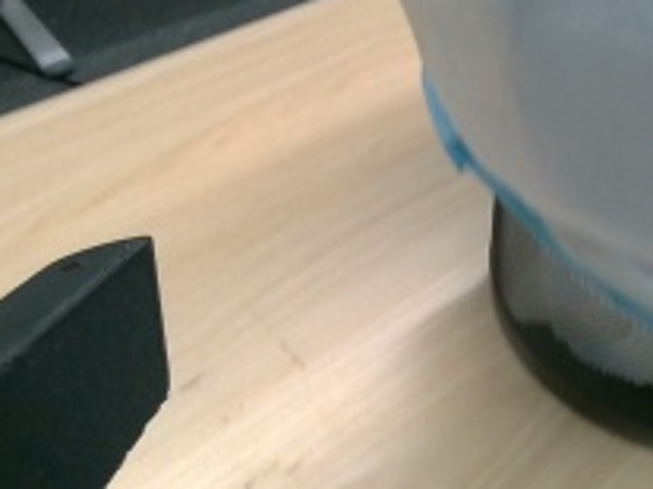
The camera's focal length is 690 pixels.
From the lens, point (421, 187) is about 407 mm away.
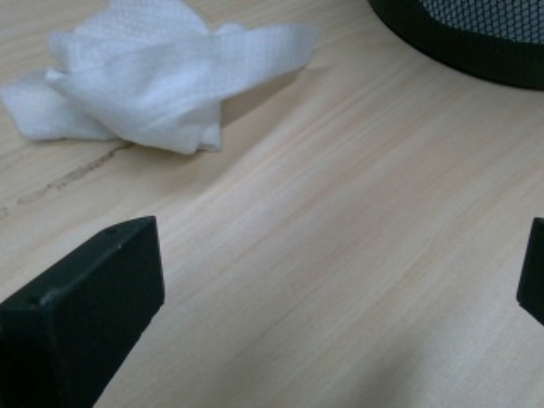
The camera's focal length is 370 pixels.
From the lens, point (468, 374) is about 118 mm away.
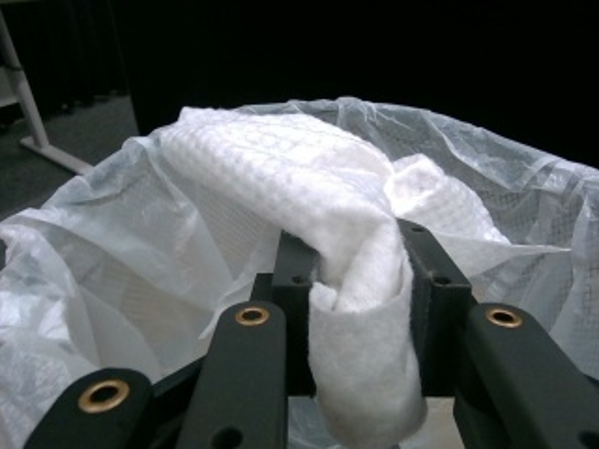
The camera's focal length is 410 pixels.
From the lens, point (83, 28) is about 2154 mm away.
